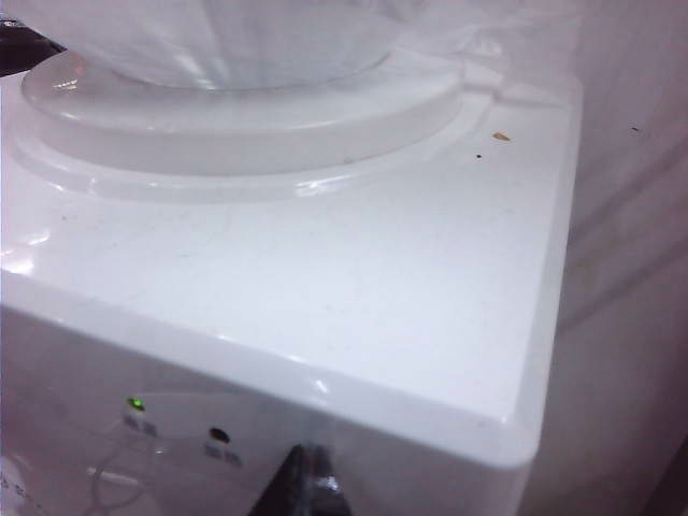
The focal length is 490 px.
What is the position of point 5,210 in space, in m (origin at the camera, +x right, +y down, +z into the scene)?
(-0.107, -0.014, 0.152)

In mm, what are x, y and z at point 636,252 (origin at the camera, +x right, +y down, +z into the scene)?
(210, -3, 359)

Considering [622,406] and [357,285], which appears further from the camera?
[622,406]

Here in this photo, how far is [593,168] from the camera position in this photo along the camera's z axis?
0.34 meters

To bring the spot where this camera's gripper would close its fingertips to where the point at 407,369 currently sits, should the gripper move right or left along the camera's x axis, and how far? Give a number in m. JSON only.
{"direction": "right", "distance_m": 0.021}

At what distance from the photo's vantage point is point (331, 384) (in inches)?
3.85

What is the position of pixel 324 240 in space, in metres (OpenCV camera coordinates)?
(-0.007, -0.005, 0.136)

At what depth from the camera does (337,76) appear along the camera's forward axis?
18.4 centimetres

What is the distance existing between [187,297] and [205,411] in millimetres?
27

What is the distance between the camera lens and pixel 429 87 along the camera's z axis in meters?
0.19

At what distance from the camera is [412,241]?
135mm

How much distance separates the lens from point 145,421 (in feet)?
0.41

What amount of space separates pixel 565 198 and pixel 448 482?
103mm

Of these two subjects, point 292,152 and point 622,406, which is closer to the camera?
point 292,152

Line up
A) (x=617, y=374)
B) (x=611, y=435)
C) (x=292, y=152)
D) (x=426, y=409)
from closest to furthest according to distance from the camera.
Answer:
(x=426, y=409), (x=292, y=152), (x=617, y=374), (x=611, y=435)

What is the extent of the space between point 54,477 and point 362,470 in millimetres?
131

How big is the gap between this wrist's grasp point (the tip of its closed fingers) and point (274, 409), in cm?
1.0

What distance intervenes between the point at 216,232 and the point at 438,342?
2.83 inches

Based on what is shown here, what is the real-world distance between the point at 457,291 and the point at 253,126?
3.43 inches

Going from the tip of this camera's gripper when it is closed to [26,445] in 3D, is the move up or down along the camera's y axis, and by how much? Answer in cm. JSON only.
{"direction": "down", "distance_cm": 2.7}

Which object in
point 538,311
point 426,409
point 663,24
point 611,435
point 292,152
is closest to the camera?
point 426,409

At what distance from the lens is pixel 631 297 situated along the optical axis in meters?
0.38

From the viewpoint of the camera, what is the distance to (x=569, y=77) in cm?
29.0

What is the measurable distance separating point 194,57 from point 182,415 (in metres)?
0.11

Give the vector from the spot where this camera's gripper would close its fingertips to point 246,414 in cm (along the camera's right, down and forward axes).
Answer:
(-1.3, -0.3, 1.0)

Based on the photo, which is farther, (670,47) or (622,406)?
(622,406)

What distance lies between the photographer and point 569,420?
468 mm
